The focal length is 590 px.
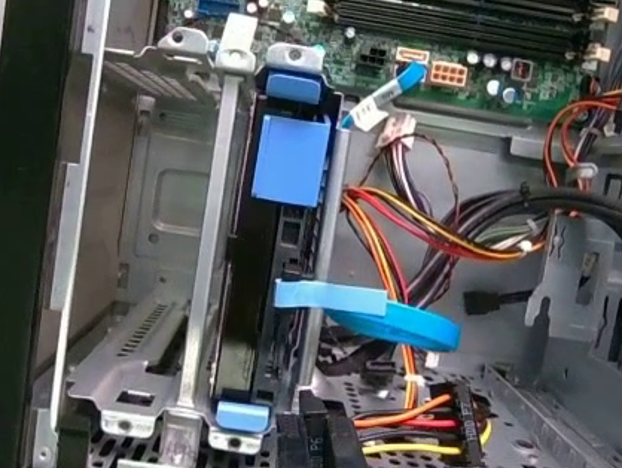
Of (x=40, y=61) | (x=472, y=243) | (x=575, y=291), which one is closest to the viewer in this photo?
(x=40, y=61)

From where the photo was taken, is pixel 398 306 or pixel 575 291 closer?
pixel 398 306

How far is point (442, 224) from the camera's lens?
29.9cm

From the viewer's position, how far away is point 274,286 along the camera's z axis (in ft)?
0.63

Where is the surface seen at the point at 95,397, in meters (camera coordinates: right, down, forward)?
(-0.071, 0.054, 0.191)

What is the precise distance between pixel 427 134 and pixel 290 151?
17.4 centimetres

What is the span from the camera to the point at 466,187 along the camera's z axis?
13.58 inches

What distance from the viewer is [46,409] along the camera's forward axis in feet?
0.58

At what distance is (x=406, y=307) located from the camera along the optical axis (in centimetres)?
18.3

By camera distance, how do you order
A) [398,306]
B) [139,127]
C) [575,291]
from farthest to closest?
[139,127] → [575,291] → [398,306]

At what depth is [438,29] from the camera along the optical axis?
1.031 ft

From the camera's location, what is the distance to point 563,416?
12.01 inches

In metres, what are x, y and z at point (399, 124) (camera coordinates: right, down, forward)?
(0.048, -0.060, 0.324)

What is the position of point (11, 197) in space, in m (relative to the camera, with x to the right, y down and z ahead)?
(-0.085, -0.010, 0.163)

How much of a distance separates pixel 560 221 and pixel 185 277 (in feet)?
0.67

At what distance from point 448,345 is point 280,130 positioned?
0.285ft

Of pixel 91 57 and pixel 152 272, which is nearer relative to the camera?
pixel 91 57

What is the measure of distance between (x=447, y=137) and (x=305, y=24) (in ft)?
0.34

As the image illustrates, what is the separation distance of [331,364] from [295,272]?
0.375 ft

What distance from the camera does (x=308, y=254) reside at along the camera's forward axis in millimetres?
196

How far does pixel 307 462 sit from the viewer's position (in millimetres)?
129

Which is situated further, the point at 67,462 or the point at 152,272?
the point at 152,272

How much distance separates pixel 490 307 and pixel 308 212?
0.657 feet
